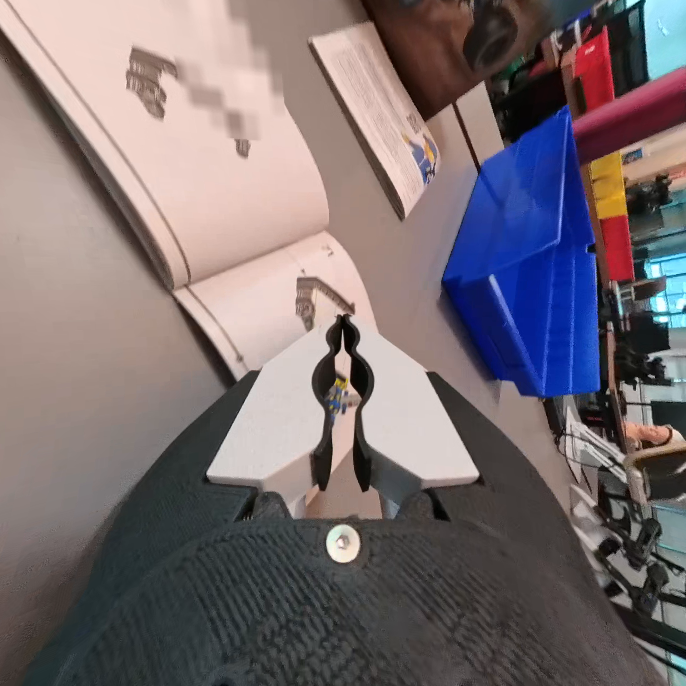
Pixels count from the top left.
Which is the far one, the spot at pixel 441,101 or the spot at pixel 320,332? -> spot at pixel 441,101
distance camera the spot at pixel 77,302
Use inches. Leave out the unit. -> 4.0
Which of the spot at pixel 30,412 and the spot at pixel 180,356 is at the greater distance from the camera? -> spot at pixel 180,356
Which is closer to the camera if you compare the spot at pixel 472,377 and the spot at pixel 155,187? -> spot at pixel 155,187
